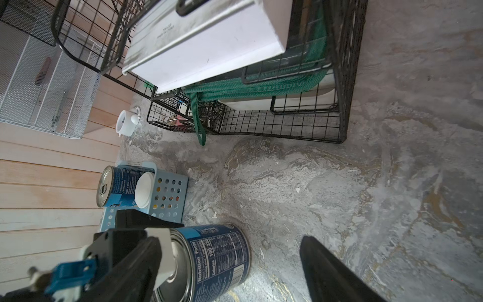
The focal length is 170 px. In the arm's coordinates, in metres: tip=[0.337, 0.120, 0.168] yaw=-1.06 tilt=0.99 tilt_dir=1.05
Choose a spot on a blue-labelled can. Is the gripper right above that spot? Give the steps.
Blue-labelled can: at (219, 258)
Spot straight below the gripper: (309, 227)
Offset right in the picture ≈ -0.091 m
Offset up in the picture ≈ -0.033 m
Picture right, in the arm's axes = (cos(yaw), sin(yaw)) = (cos(-1.06), sin(-1.06)) = (0.489, -0.872)
Picture up, in the arm's axes = (-sin(yaw), cos(yaw)) = (0.872, 0.489)
Move = offset right × picture right + offset up × picture up = -0.091 × (0.489, -0.872) + (-0.033) × (0.872, 0.489) = (-0.073, 0.063) m
Target = tip + move = (0.337, 0.120) + (-0.073, 0.063) = (0.264, 0.183) m
Distance to move = √((-0.073)² + 0.063²) = 0.096 m
Lined up (within 0.02 m)? 0.096 ≥ 0.02, so no
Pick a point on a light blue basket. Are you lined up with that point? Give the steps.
Light blue basket: at (171, 194)
Spot straight below the gripper: (309, 227)
Offset right in the picture ≈ -0.250 m
Offset up in the picture ≈ 0.047 m
Picture right, in the arm's axes = (cos(yaw), sin(yaw)) = (cos(-1.06), sin(-1.06)) = (0.489, -0.872)
Picture up, in the arm's axes = (-sin(yaw), cos(yaw)) = (0.872, 0.489)
Move = offset right × picture right + offset up × picture up = -0.250 × (0.489, -0.872) + 0.047 × (0.872, 0.489) = (-0.081, 0.241) m
Target = tip + move = (0.337, 0.120) + (-0.081, 0.241) = (0.256, 0.361) m
Distance to move = √((-0.081)² + 0.241²) = 0.254 m
Lined up (within 0.02 m)? 0.254 ≥ 0.02, so no
